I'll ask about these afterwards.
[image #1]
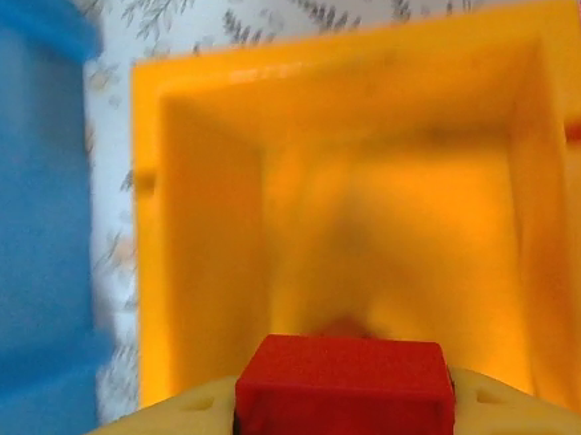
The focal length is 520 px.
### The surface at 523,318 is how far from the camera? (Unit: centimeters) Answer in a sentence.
It's 18.3 cm away.

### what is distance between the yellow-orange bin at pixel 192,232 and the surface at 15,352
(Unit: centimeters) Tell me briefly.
Looks like 8.1 cm.

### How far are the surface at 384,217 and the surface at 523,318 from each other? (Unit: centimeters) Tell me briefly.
6.3 cm

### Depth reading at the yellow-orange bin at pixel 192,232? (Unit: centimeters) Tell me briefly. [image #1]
Approximately 15.4 cm.

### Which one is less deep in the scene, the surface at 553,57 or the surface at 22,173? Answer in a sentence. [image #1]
The surface at 553,57 is the nearer one.

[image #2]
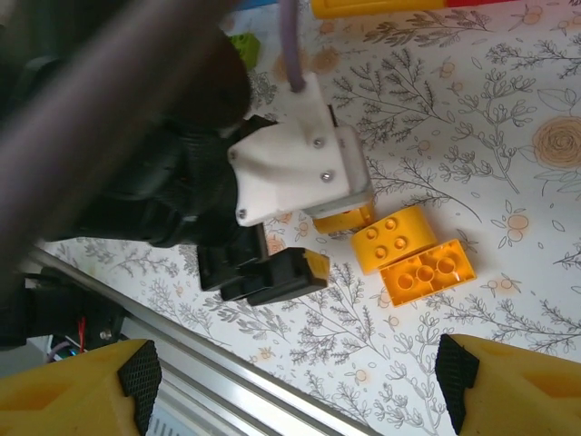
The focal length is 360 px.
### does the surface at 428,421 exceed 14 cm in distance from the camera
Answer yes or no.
yes

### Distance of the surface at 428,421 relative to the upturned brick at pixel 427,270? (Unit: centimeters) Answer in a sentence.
I get 11.7 cm.

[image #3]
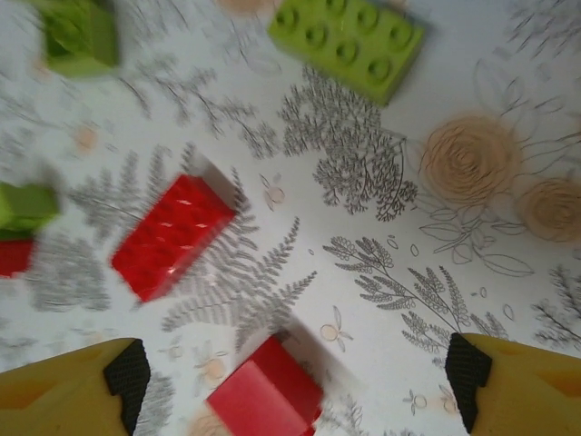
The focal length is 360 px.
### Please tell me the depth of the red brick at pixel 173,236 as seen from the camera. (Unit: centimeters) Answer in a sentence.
The red brick at pixel 173,236 sits about 17.5 cm away.

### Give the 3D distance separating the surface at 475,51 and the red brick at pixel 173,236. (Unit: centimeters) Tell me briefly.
Approximately 16.6 cm.

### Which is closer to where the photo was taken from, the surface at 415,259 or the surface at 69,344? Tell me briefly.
Looks like the surface at 415,259.

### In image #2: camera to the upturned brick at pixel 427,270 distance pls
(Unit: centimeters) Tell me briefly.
26.7 cm or so.

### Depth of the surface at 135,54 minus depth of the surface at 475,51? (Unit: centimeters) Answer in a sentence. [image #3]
The surface at 135,54 is farther by 4.6 cm.

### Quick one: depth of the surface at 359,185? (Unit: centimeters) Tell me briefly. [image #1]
Approximately 20.4 cm.

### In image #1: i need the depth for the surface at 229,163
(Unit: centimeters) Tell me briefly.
Looks like 18.2 cm.

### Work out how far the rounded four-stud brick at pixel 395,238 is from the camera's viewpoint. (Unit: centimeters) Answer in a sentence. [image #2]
That's 26.4 cm.

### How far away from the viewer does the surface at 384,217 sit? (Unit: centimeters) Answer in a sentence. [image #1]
The surface at 384,217 sits about 20.1 cm away.

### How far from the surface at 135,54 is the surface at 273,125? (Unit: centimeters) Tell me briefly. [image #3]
About 9.6 cm, straight-line.

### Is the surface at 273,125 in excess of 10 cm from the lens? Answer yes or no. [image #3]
yes

